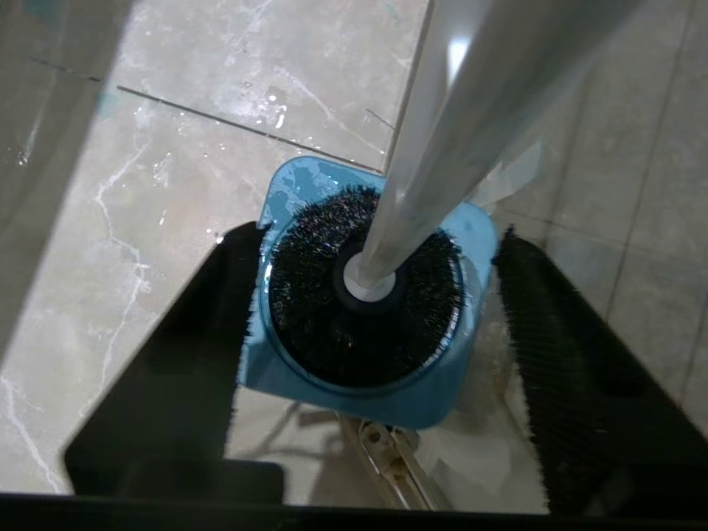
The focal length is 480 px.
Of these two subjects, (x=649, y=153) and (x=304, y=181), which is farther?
(x=649, y=153)

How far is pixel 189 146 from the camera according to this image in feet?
1.153

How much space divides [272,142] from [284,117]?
22 millimetres

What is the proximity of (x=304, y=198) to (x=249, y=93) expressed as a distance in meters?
0.208

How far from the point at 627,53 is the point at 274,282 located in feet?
1.196

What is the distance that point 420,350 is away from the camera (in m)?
0.196

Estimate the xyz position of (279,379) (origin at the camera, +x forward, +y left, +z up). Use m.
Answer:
(0.194, 0.031, -0.047)

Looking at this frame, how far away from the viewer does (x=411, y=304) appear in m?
0.196

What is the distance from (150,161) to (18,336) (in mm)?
162

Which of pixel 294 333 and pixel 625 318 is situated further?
pixel 625 318

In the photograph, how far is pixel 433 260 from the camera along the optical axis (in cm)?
19.7

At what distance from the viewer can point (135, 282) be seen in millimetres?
348

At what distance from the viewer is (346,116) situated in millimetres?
372

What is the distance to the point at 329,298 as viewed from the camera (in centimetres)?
19.2

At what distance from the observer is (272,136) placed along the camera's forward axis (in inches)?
14.22

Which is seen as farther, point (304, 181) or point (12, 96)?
point (12, 96)

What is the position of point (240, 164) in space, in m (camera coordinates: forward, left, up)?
(0.358, 0.087, 0.077)

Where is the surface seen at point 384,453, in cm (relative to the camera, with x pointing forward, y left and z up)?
(32.3, -2.0, -12.8)

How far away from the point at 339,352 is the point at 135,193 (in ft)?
0.777

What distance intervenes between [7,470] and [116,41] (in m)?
0.329

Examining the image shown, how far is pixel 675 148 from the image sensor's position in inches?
15.34
